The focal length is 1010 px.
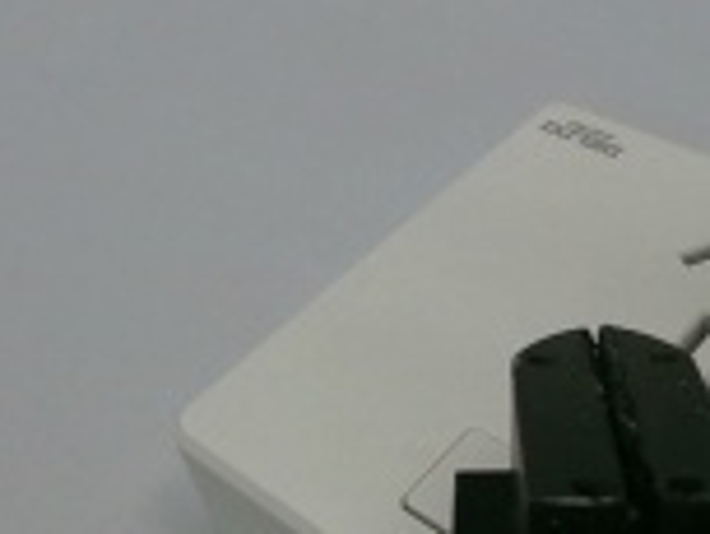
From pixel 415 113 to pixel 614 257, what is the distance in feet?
0.287

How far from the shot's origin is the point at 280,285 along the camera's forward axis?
186 millimetres

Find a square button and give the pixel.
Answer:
[443,489]

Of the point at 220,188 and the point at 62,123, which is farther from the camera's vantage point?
the point at 62,123

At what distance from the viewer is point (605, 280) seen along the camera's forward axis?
137 mm

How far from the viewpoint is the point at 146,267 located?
0.197 m

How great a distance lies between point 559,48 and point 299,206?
0.237 ft

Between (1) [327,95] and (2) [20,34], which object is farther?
(2) [20,34]

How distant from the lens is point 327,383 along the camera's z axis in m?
0.134

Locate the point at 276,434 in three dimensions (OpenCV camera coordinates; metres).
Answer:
(-0.010, 0.021, 0.129)

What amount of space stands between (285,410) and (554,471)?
59mm

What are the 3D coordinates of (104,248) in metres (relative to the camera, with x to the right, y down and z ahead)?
(-0.047, -0.003, 0.203)

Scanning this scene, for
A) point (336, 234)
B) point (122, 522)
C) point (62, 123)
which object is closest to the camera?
point (122, 522)

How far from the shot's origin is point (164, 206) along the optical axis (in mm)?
210

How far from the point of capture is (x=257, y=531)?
131mm

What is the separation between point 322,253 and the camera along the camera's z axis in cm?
19.1

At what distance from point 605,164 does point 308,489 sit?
7.0cm

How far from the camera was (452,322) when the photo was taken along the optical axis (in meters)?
0.137
